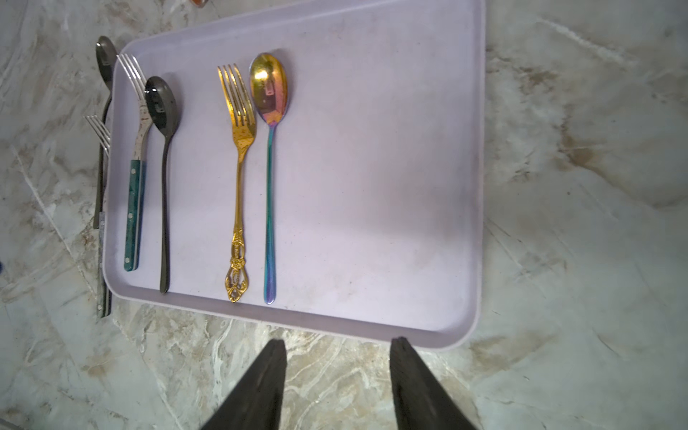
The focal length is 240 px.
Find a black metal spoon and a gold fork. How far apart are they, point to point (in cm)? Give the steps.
Black metal spoon: at (163, 111), depth ≈ 24.8 cm
Gold fork: at (240, 106), depth ≈ 23.0 cm
Difference across the image ≈ 8.6 cm
Depth difference = 24.8 - 23.0 = 1.8 cm
Total distance = √(difference across the image² + depth difference²) = √(8.6² + 1.8²) = 8.8 cm
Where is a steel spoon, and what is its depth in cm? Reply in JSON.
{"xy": [268, 78], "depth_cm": 21.0}
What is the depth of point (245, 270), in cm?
23.4
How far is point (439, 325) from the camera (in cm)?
18.5
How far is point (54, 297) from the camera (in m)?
0.313
